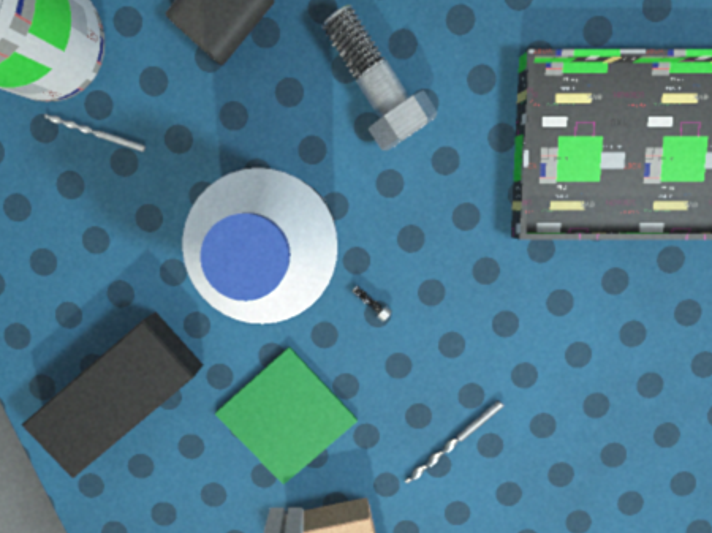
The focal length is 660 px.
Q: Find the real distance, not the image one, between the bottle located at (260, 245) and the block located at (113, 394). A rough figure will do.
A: Around 191 mm.
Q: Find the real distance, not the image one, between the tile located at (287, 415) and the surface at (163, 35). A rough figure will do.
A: Around 228 mm.
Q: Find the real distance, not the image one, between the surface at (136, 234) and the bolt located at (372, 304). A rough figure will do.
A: Around 144 mm.
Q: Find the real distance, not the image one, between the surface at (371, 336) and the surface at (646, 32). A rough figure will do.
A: Around 229 mm.
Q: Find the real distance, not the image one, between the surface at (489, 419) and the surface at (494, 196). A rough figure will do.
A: Around 135 mm.
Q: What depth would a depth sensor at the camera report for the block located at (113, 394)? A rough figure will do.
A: Close to 363 mm.
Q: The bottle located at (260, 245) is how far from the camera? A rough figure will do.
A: 224 mm or so.
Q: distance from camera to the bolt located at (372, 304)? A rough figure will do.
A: About 386 mm.
